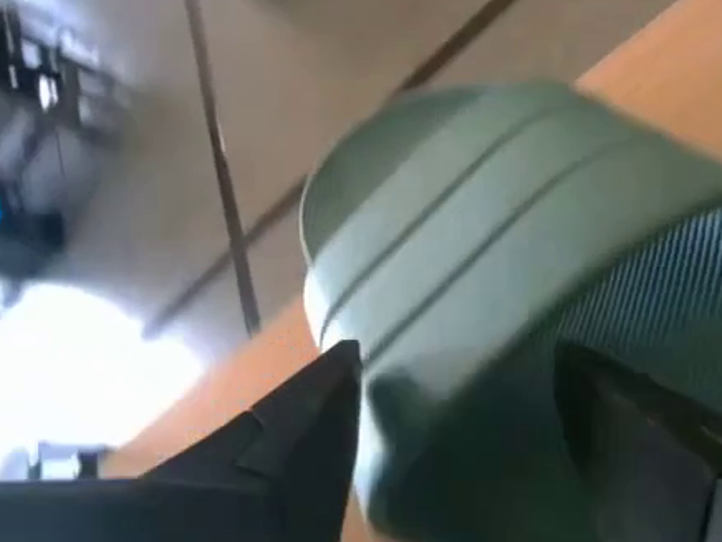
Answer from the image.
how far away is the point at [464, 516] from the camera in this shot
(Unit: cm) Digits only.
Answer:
10.3
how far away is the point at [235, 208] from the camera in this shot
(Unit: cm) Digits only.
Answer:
217.7
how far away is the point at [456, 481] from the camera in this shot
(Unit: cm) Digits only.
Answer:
10.0
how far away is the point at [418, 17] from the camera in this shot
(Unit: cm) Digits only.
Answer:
173.6
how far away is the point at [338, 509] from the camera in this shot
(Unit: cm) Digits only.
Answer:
8.5
